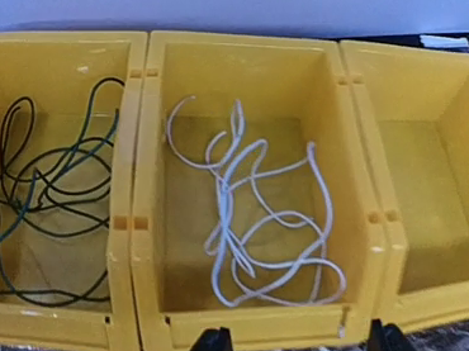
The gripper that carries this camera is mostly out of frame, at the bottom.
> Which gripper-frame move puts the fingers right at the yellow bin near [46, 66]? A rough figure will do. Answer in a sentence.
Seen from the gripper's frame, the fingertips reach the yellow bin near [46, 66] by moving 159 millimeters left, 16 millimeters up and 175 millimeters forward.
